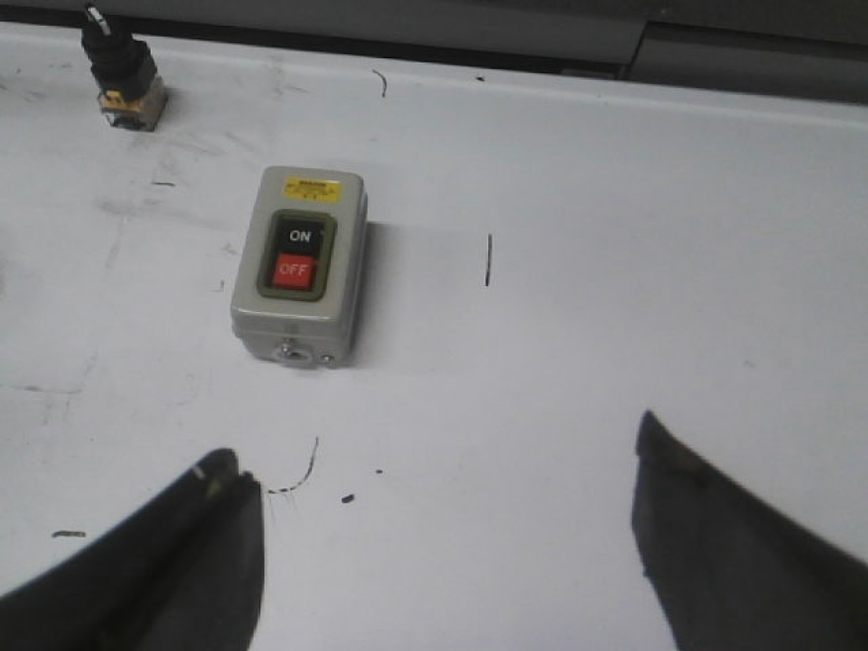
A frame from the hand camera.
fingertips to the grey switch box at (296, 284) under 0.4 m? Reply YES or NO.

YES

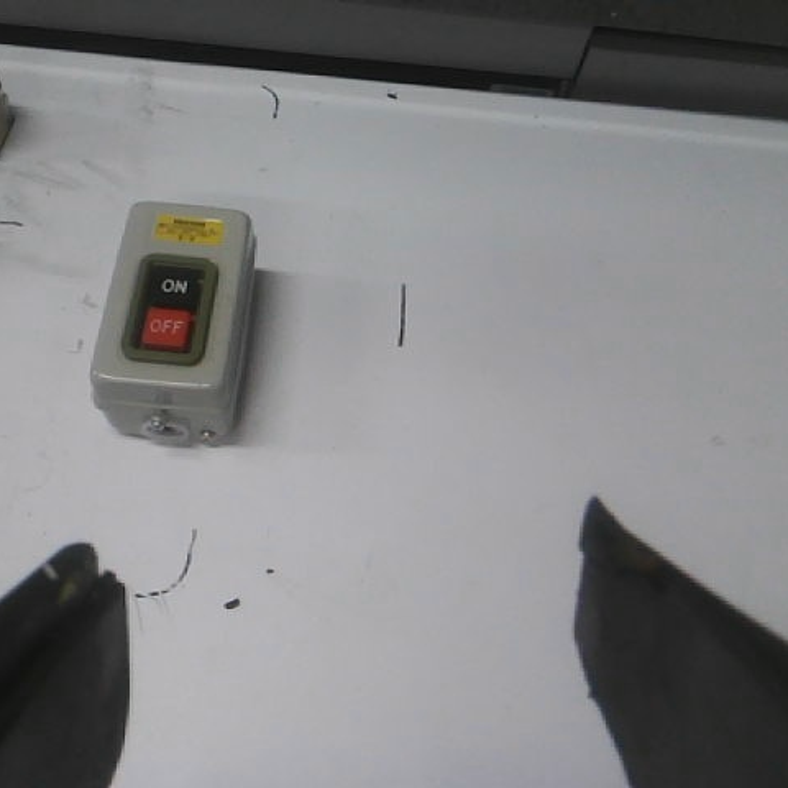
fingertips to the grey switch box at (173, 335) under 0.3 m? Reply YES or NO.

YES

